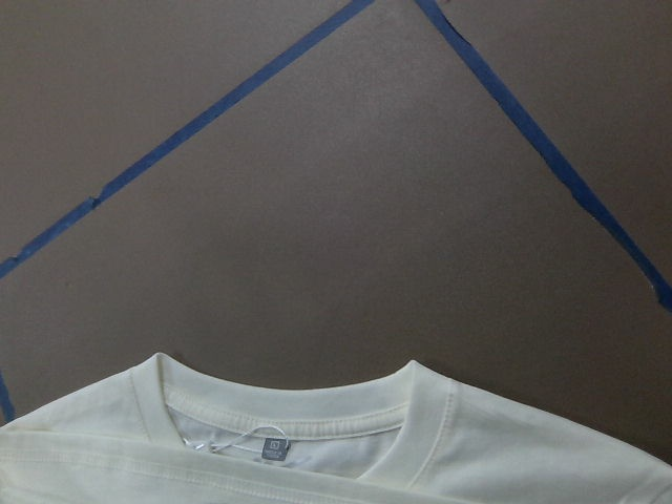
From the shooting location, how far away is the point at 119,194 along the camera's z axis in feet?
1.137

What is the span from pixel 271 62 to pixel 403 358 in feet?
0.710

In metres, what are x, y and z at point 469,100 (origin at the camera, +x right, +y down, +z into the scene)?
(0.081, -0.092, 0.297)

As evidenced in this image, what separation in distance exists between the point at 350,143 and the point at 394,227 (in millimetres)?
63

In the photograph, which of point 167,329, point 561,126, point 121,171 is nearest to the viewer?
point 561,126

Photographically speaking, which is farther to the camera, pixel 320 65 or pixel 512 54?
pixel 320 65

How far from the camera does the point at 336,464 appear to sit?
0.278m

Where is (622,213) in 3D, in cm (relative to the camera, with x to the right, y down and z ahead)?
(15.6, -2.0, 26.5)

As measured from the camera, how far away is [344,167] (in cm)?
30.8

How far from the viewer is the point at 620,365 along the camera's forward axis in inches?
9.97

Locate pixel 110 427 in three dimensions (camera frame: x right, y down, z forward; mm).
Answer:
(-148, 116, 316)

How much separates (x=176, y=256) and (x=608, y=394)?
269 millimetres

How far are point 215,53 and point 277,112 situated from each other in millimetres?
70

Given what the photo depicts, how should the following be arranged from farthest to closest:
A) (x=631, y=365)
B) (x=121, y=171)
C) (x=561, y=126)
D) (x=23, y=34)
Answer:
(x=23, y=34)
(x=121, y=171)
(x=561, y=126)
(x=631, y=365)

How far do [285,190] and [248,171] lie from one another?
0.099ft

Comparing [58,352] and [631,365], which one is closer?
[631,365]

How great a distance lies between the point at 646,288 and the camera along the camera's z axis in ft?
0.840

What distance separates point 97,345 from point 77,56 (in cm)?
22.6

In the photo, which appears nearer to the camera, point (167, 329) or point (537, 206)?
point (537, 206)

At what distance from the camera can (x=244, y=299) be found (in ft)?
1.014

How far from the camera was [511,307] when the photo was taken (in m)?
0.271

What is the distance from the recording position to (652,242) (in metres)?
0.259

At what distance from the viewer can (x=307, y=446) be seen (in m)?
0.283
